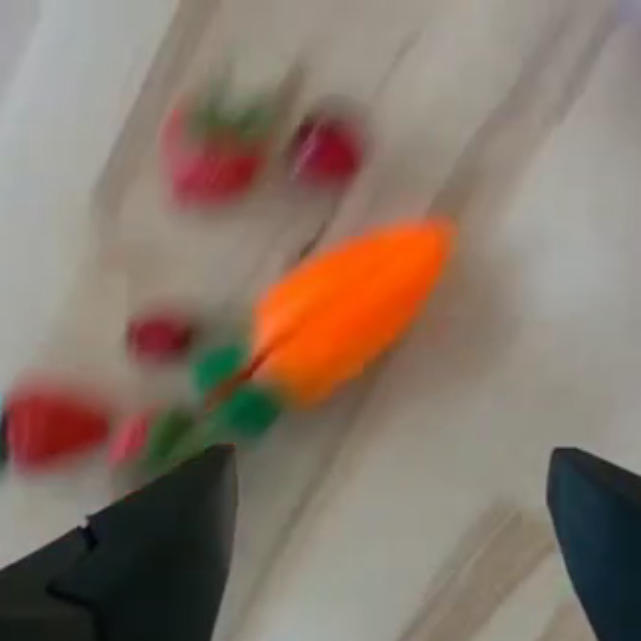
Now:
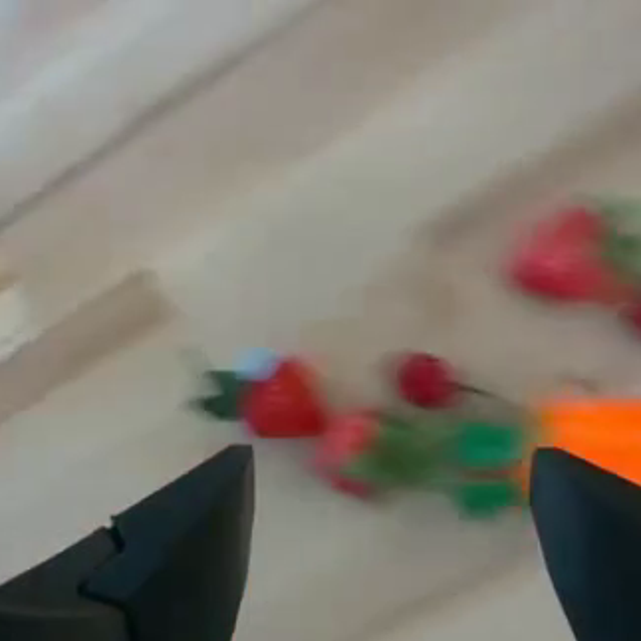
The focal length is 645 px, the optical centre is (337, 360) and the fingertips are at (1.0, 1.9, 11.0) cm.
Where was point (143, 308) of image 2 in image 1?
out of view
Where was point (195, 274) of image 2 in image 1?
out of view
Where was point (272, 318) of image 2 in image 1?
[7, 351]
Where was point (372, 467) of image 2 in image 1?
[153, 439]
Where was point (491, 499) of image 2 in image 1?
[254, 409]
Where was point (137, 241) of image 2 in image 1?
out of view
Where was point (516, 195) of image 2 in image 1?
[148, 123]
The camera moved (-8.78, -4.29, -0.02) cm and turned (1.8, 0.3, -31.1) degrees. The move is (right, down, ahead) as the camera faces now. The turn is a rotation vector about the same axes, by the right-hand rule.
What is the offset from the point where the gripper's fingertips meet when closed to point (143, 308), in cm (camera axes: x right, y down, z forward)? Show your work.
In image 1: out of view, so can't triangulate
Depth by eye ≈ 26.0 cm
Right of the camera = (x − centre x) × depth ÷ focal length = (143 − 337) × 26.0 ÷ 645 = -7.8 cm
Down from the camera = (y − centre y) × depth ÷ focal length = (308 − 360) × 26.0 ÷ 645 = -2.1 cm
Offset = (right, down, depth) − fingertips = (-7.8, -2.1, 26.0) − (1.0, 1.9, 11.0) = (-8.8, -4.0, 15.0) cm
Would closing now pinch that exact spot? no
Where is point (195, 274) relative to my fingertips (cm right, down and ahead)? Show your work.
In image 1: out of view, so can't triangulate
Depth by eye ≈ 25.7 cm
Right of the camera = (x − centre x) × depth ÷ focal length = (195 − 337) × 25.7 ÷ 645 = -5.7 cm
Down from the camera = (y − centre y) × depth ÷ focal length = (274 − 360) × 25.7 ÷ 645 = -3.4 cm
Offset = (right, down, depth) − fingertips = (-5.7, -3.4, 25.7) − (1.0, 1.9, 11.0) = (-6.7, -5.3, 14.7) cm
Would closing now pinch that exact spot? no
